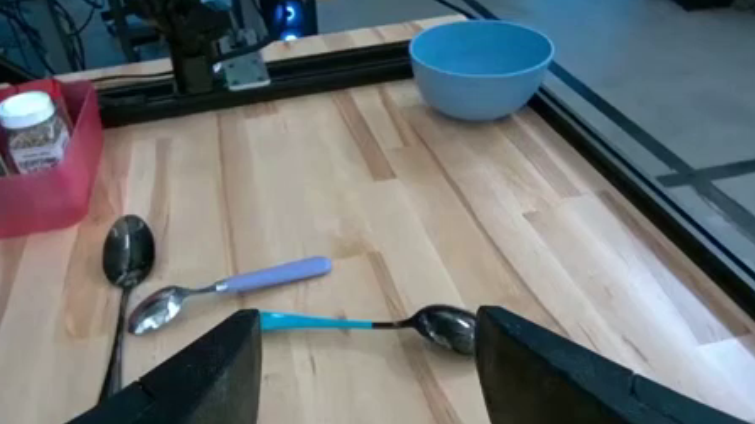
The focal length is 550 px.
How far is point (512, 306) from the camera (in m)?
0.40
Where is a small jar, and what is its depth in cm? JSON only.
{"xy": [32, 122], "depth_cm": 46.7}
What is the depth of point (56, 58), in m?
1.60
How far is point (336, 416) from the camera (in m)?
0.35
